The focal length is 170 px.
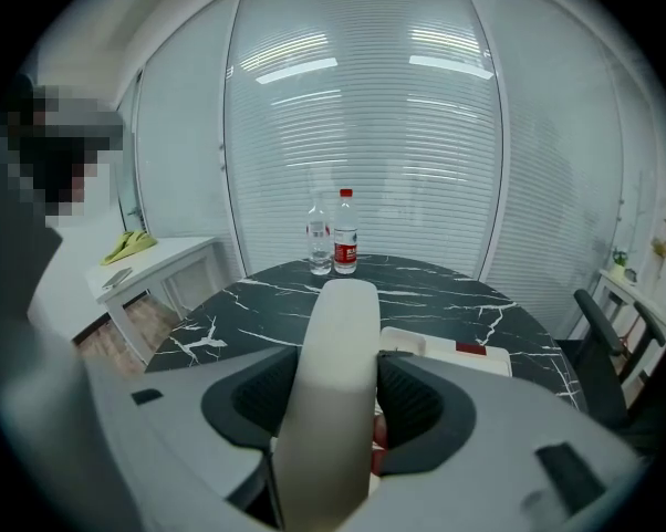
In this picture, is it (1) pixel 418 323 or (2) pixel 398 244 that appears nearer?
(1) pixel 418 323

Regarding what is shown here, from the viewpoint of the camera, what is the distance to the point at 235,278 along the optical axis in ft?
2.828

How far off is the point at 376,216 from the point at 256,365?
577mm

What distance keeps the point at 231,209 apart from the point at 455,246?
0.936m

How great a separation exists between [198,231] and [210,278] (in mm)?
284

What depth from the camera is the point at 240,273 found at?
836 mm

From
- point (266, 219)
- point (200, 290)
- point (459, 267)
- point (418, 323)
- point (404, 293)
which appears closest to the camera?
point (418, 323)

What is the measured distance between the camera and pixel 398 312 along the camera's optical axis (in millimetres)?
308

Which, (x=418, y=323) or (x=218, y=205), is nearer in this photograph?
(x=418, y=323)

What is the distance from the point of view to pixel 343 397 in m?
0.085

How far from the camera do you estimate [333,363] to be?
9.9 cm

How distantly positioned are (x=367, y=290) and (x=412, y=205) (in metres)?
0.507

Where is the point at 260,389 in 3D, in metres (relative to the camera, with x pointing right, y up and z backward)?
(-0.036, -0.061, -0.067)

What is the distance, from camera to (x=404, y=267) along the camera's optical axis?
494 millimetres

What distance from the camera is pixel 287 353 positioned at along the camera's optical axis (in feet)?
0.315

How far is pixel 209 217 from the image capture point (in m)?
0.733

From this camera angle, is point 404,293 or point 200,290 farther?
point 200,290

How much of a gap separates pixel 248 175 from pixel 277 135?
205 mm

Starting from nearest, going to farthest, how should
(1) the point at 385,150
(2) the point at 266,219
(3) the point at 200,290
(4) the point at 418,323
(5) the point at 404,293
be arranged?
1. (4) the point at 418,323
2. (5) the point at 404,293
3. (1) the point at 385,150
4. (2) the point at 266,219
5. (3) the point at 200,290

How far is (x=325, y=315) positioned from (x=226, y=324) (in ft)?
0.876

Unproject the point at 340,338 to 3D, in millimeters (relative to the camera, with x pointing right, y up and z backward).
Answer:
(5, -50, -108)

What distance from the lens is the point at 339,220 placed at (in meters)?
0.412

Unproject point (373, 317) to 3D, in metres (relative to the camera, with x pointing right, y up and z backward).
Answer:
(0.030, -0.039, -0.119)
